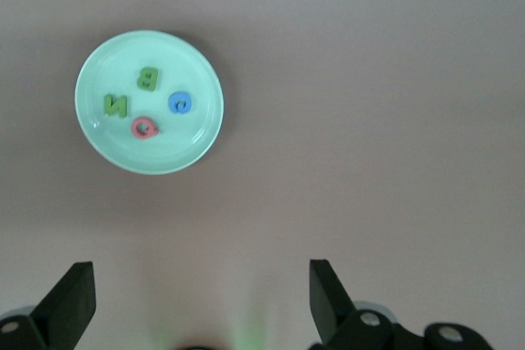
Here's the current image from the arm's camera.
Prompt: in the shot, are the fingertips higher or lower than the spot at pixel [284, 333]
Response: higher

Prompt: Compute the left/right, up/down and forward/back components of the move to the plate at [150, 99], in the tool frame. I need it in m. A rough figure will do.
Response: 0.09 m left, 0.07 m up and 0.35 m forward

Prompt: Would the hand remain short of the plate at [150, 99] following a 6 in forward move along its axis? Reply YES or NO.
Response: YES

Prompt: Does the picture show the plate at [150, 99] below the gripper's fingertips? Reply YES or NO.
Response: NO

